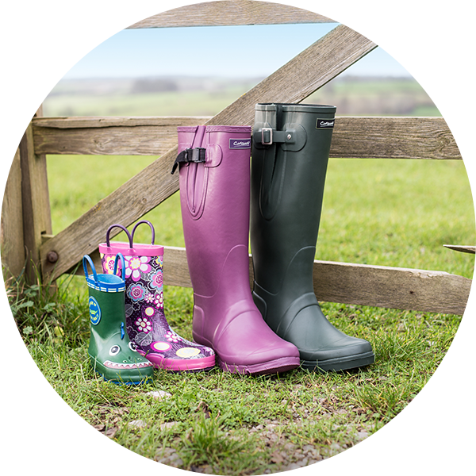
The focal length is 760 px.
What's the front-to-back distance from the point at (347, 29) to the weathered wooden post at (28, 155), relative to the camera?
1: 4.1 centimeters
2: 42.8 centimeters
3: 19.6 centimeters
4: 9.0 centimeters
3
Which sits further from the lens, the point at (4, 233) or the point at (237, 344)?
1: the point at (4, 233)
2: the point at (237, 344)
1
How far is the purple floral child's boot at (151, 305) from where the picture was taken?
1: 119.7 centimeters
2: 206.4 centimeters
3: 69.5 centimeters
1
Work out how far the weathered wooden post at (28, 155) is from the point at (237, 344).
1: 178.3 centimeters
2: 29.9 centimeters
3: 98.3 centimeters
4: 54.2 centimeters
4
